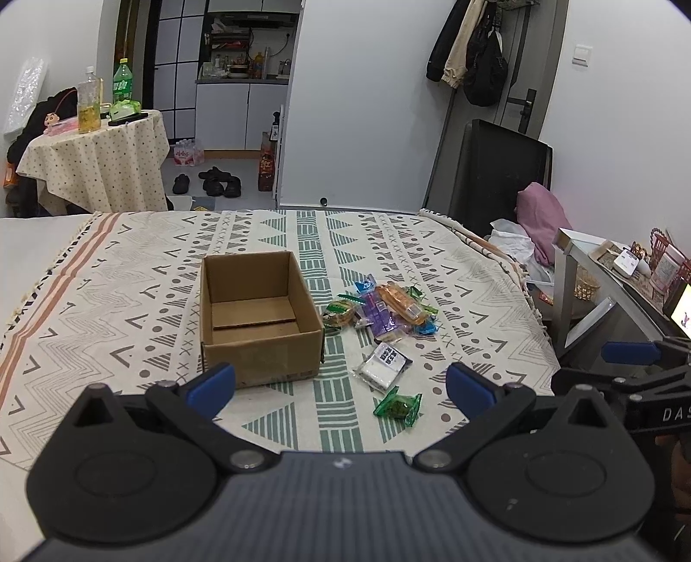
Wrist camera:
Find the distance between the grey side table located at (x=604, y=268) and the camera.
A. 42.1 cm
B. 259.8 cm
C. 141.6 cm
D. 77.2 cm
A. 42.1 cm
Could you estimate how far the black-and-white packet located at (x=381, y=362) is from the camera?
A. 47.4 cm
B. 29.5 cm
A. 47.4 cm
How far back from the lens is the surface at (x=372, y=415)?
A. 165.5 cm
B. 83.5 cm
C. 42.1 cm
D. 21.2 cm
C. 42.1 cm
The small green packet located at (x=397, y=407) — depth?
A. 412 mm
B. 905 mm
A. 412 mm
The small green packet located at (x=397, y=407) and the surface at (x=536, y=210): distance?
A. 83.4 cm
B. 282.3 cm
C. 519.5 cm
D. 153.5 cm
A. 83.4 cm
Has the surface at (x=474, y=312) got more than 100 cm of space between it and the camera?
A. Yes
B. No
B. No
